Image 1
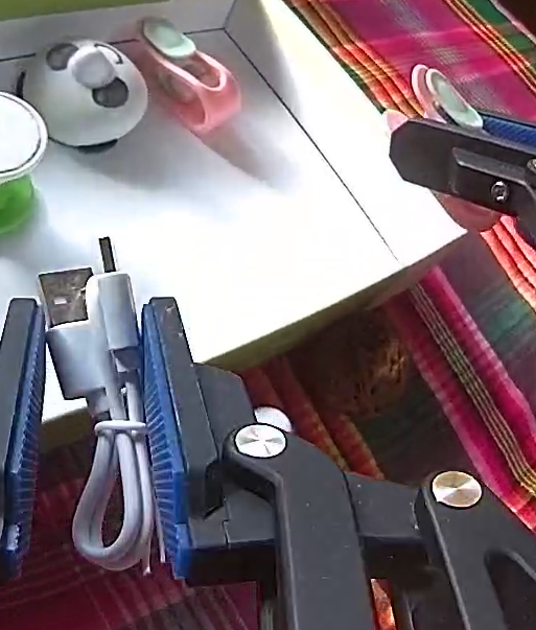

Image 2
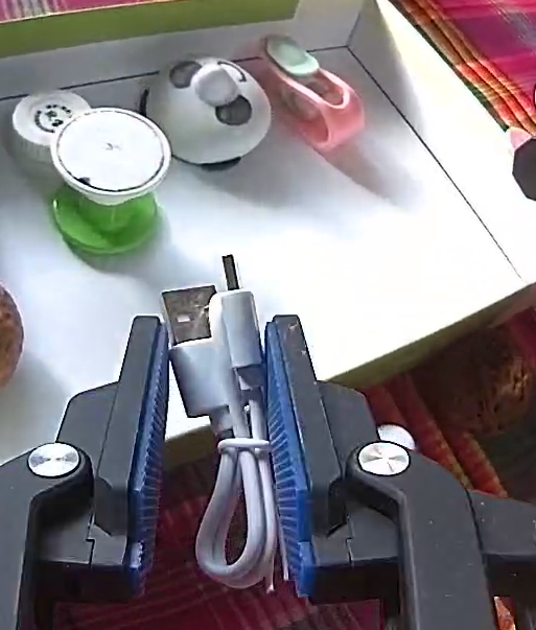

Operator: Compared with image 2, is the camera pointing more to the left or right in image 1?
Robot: Right.
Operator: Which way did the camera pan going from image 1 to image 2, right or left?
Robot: Left.
